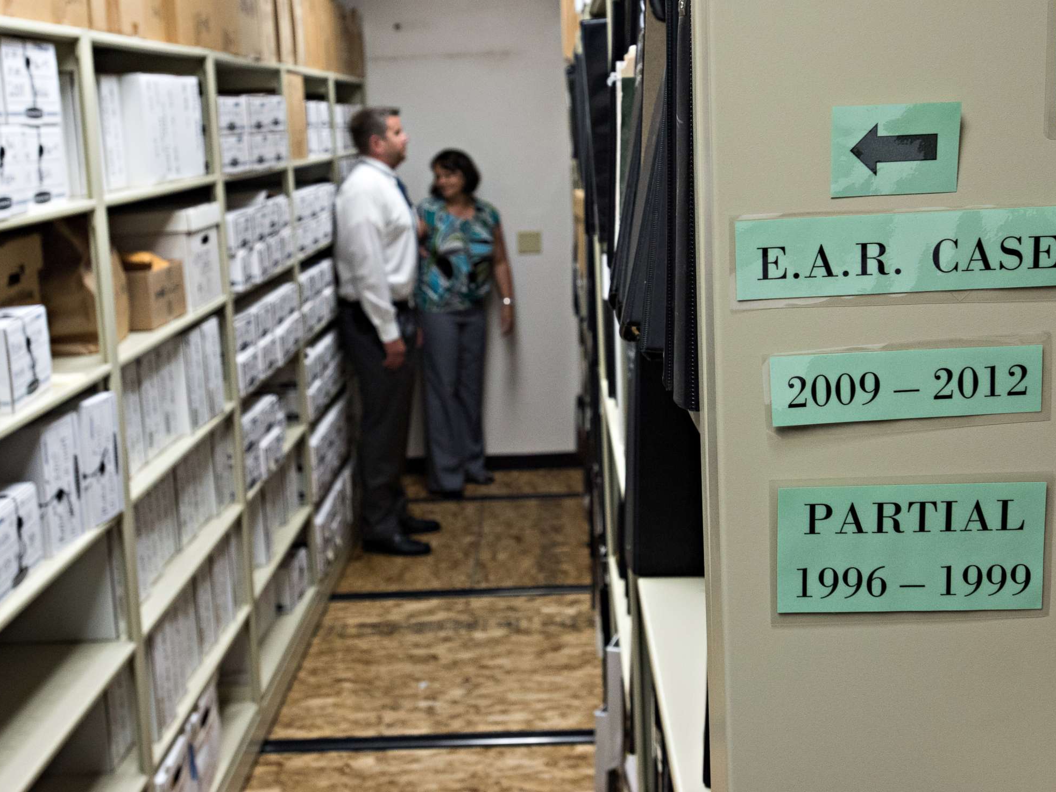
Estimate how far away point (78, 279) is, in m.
2.422
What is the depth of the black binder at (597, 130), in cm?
212.1
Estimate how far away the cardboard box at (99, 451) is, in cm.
233.8
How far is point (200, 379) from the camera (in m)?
3.043
